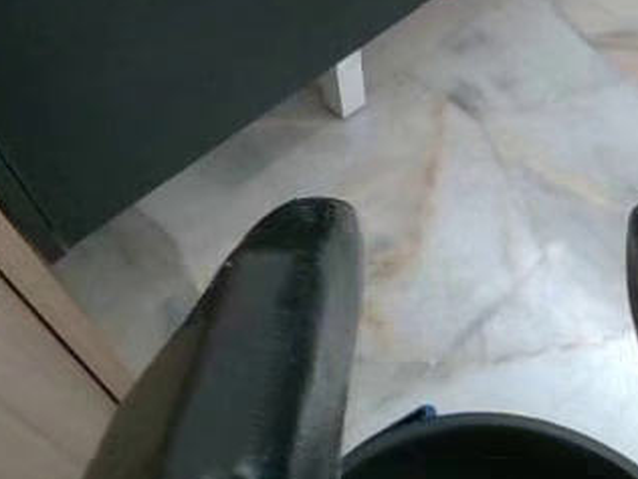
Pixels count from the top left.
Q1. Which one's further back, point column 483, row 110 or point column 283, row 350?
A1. Point column 483, row 110.

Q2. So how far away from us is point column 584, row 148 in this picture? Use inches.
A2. Approximately 38.1 inches.

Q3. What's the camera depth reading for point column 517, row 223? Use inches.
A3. Approximately 36.4 inches.

